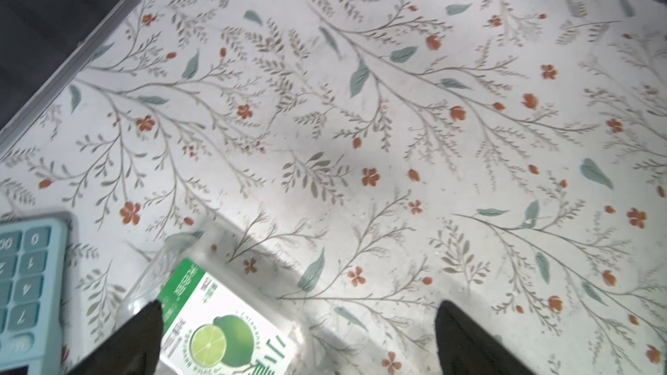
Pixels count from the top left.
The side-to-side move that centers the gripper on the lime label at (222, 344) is 47 millimeters left.
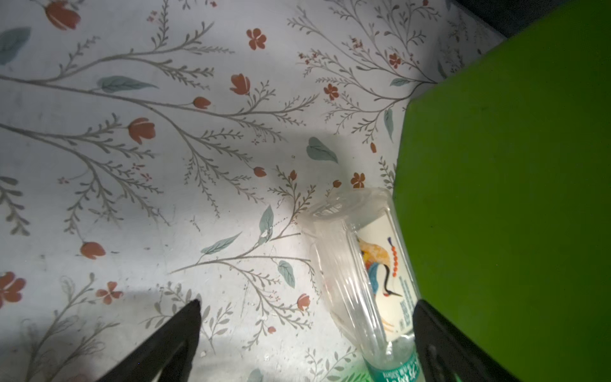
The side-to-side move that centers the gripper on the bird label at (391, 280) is 55 millimeters right.
